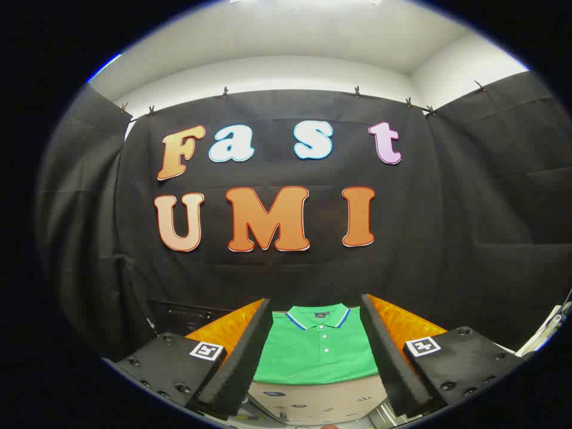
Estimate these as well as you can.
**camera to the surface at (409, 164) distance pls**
93.4 centimeters.

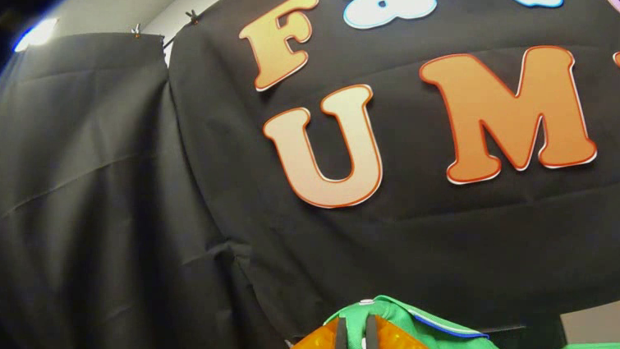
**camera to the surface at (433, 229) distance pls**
58.9 centimeters.

